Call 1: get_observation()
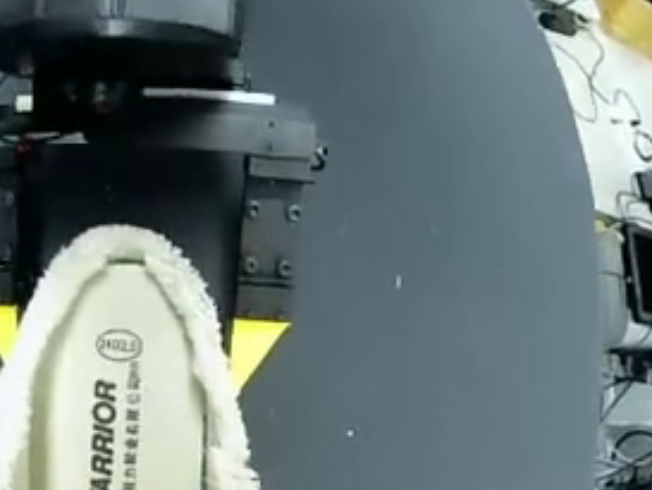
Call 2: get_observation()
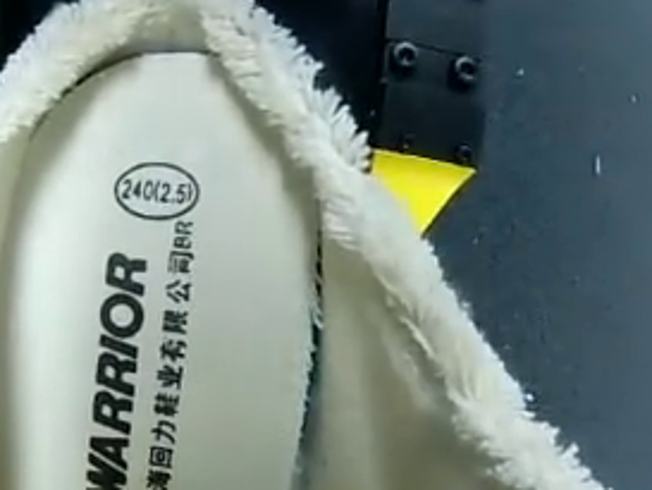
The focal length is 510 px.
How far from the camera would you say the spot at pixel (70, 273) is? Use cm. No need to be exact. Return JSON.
{"answer_cm": 9}
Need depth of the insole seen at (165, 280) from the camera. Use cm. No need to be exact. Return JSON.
{"answer_cm": 9}
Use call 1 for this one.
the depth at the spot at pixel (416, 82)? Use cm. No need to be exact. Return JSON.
{"answer_cm": 27}
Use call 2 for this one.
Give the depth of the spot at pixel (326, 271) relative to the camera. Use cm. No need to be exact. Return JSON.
{"answer_cm": 9}
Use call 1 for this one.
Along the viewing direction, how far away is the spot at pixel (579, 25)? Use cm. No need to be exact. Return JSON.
{"answer_cm": 159}
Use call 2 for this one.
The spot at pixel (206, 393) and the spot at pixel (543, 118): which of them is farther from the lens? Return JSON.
{"answer": "spot at pixel (543, 118)"}
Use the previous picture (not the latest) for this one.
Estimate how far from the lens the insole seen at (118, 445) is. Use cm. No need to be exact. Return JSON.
{"answer_cm": 16}
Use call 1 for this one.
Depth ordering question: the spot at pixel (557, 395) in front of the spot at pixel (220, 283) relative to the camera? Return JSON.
{"answer": false}
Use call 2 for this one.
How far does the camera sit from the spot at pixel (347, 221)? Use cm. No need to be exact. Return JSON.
{"answer_cm": 8}
